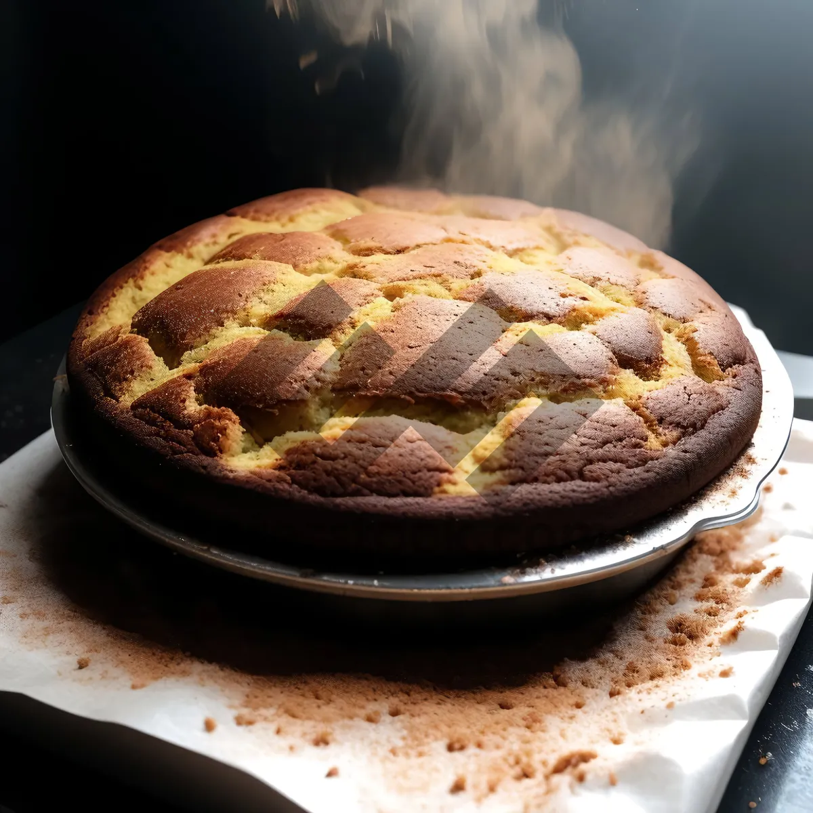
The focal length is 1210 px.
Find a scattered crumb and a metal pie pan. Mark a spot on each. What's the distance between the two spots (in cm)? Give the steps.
Scattered crumb: at (572, 760), depth ≈ 35.5 cm
Metal pie pan: at (495, 581), depth ≈ 36.6 cm
Offset in the image plane ≈ 5.5 cm
Depth offset = 36.6 - 35.5 = 1.1 cm
Distance = √(offset in the image plane² + depth offset²) = √(5.5² + 1.1²) = 5.6 cm
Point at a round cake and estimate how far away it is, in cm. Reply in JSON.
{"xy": [414, 372], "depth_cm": 39.8}
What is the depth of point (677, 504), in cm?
40.1
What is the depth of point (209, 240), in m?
0.51
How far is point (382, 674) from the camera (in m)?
0.39
